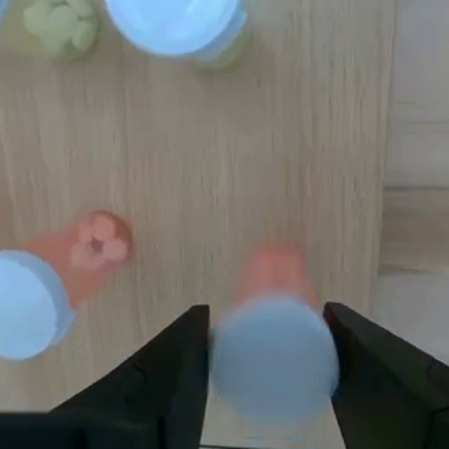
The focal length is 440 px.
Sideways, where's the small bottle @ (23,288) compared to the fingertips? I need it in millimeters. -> 55 mm left
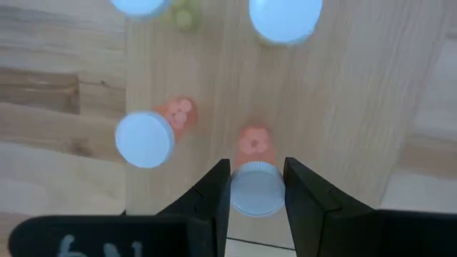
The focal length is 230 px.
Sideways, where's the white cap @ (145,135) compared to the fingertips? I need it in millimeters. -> 49 mm left
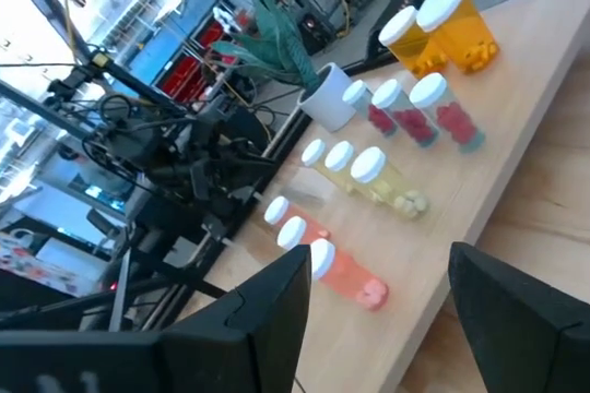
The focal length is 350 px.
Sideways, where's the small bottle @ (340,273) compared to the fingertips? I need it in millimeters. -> 15 mm left
